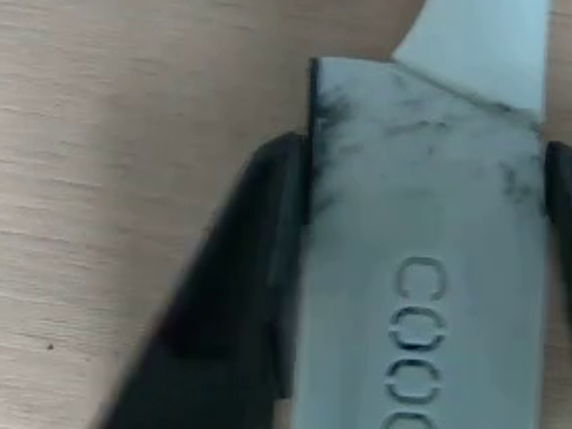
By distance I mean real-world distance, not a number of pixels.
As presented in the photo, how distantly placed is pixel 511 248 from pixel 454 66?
0.034m

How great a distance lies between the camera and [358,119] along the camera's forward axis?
118 mm

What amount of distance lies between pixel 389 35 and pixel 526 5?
3.0cm

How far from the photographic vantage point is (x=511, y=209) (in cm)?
11.4

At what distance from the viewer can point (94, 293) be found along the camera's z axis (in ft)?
0.448

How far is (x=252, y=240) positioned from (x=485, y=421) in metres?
0.051

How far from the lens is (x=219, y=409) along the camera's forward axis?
76 mm

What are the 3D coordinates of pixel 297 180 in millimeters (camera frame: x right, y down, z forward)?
(2, -6, 116)

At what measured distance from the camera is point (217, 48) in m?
0.140

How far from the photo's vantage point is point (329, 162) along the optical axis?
0.118 m

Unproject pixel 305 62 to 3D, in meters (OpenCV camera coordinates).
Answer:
(0.004, -0.032, 0.138)

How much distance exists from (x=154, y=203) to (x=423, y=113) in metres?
0.057

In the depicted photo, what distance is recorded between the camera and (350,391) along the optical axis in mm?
114

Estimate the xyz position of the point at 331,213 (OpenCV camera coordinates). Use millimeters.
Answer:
(8, 0, 117)

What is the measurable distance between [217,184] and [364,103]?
36 mm

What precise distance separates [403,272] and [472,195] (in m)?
0.018

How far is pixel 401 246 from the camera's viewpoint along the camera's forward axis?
4.49 inches

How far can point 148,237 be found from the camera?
0.137 m
